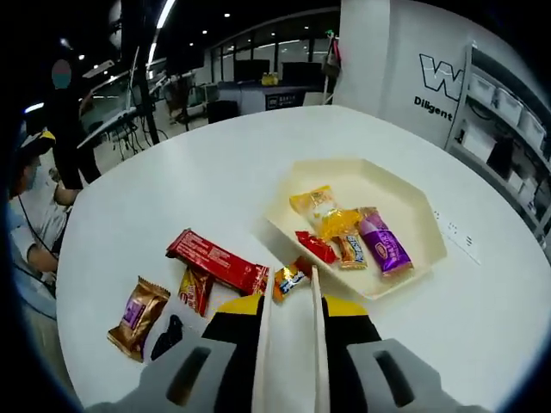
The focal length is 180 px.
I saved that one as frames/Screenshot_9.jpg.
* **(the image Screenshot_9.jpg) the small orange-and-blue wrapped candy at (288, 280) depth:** 14.5 cm
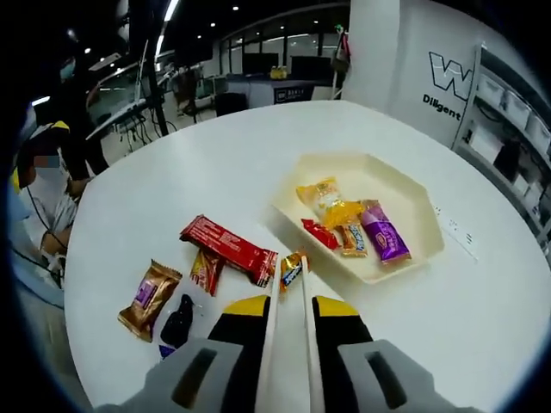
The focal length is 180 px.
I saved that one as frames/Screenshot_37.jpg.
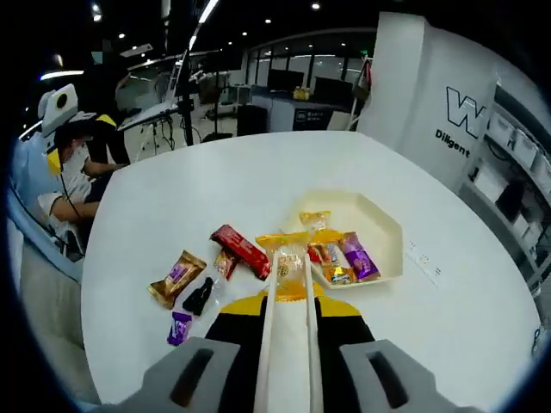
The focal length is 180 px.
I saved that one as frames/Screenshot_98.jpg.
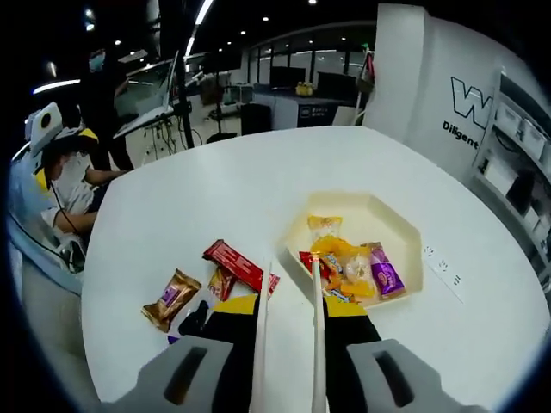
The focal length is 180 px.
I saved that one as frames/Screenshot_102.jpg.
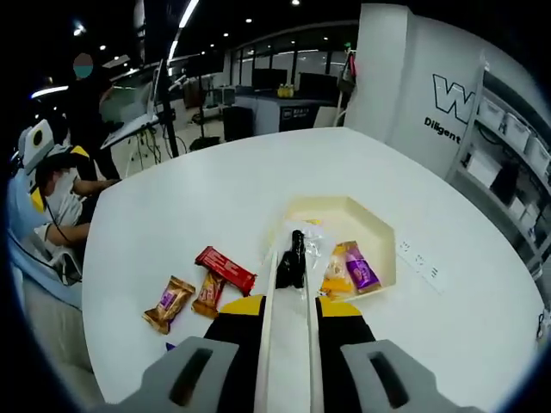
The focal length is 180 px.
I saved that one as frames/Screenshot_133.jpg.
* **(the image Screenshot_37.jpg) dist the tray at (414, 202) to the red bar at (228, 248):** 25.8 cm
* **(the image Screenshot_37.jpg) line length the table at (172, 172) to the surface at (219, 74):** 542.3 cm
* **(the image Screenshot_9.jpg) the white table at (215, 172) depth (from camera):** 28.4 cm
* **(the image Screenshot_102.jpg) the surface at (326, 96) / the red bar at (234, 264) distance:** 242.2 cm
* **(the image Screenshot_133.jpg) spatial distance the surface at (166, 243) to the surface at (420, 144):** 265.2 cm
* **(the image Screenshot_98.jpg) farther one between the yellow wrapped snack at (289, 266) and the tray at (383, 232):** The tray
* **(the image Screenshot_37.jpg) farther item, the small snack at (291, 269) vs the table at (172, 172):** The table
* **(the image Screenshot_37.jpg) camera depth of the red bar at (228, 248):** 15.6 cm
